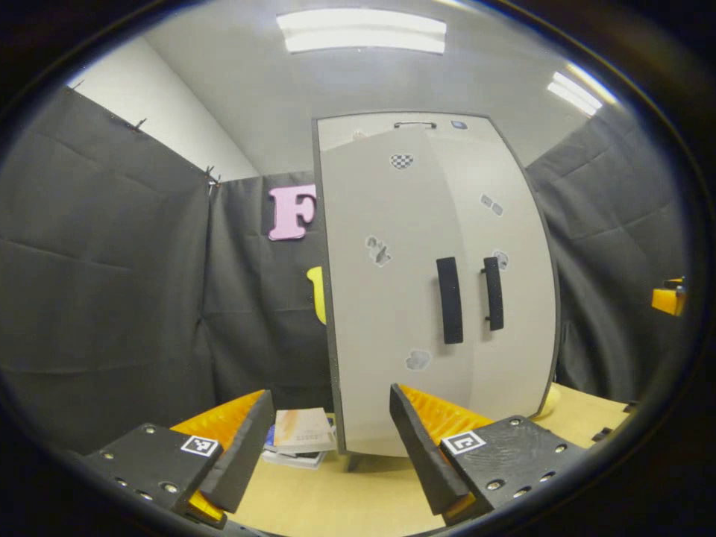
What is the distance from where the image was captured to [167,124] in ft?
3.71

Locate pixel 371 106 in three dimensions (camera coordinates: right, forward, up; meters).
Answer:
(0.247, 2.181, 2.131)

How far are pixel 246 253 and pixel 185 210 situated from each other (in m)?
0.46

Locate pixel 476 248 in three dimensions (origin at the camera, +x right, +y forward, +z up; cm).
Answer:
(23.3, 42.8, 4.4)

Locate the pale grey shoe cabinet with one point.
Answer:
(399, 224)

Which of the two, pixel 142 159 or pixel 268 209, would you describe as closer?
pixel 142 159

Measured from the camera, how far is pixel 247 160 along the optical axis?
9.185ft

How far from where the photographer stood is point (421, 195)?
0.44 m

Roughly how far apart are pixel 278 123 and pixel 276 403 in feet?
10.41

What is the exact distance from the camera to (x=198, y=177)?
115.9 cm

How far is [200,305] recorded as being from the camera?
1.03m

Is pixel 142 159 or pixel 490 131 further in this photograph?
pixel 142 159

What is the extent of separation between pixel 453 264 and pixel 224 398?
130.4cm

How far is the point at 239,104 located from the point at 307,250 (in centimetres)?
234.9

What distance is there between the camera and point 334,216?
18.37 inches

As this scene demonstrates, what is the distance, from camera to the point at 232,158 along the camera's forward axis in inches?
91.44

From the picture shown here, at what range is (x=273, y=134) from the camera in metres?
2.51

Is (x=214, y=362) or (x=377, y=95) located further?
(x=377, y=95)
